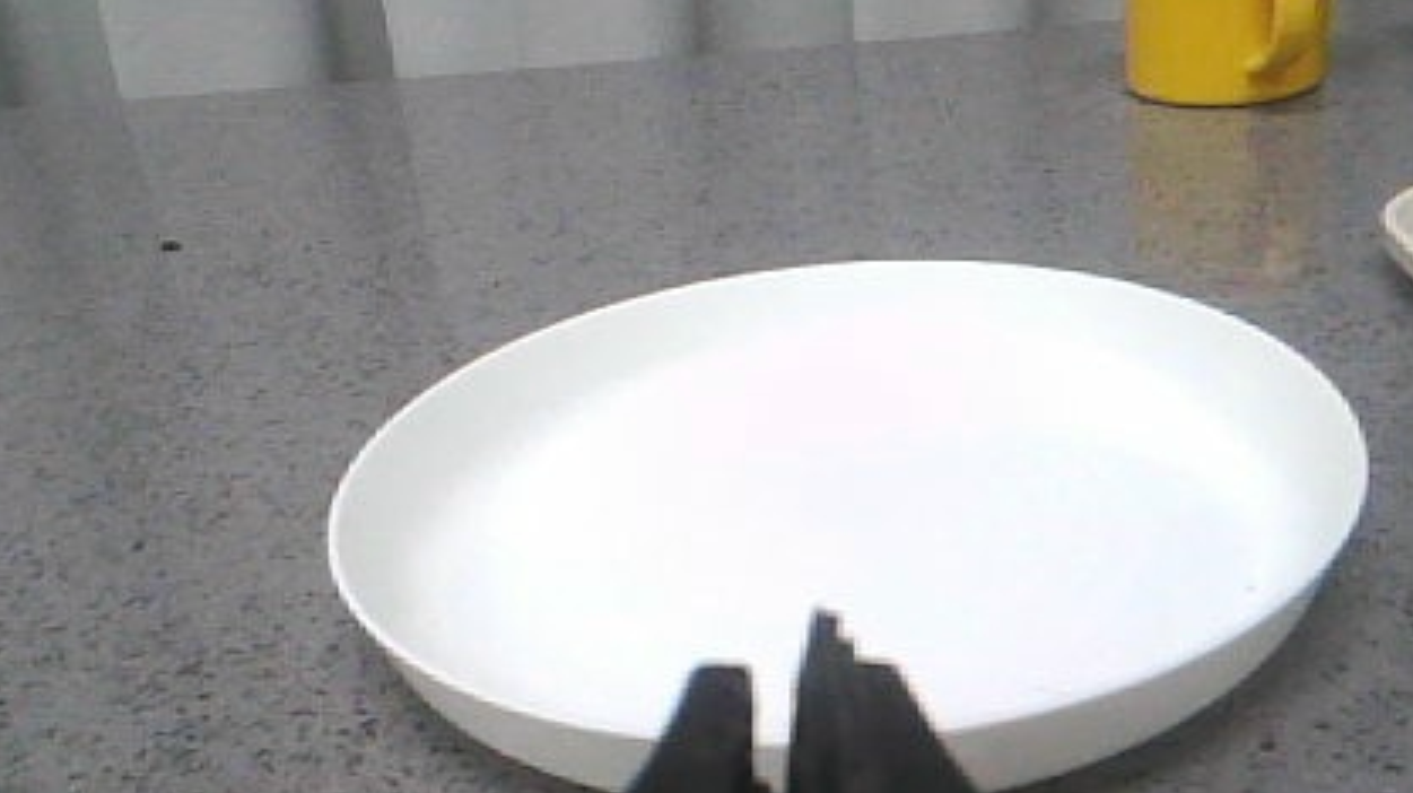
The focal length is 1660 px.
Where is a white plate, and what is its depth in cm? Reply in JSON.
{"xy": [1065, 493], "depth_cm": 32.3}
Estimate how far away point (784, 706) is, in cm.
26.6
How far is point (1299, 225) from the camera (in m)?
0.45
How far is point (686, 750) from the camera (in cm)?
10.6
